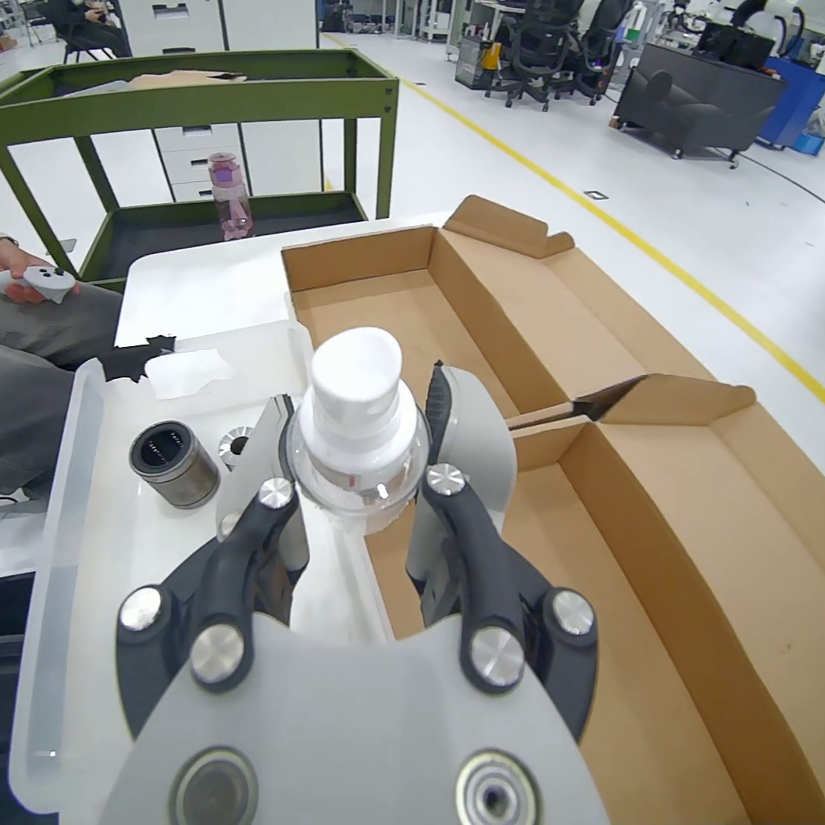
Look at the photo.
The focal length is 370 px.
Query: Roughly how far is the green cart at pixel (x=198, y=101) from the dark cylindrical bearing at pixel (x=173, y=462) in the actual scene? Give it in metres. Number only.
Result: 0.575
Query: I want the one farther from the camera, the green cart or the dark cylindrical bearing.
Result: green cart
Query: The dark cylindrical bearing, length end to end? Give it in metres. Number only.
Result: 0.081
